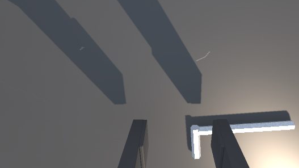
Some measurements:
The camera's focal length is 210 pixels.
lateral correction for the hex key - Right
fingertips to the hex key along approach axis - 1 cm
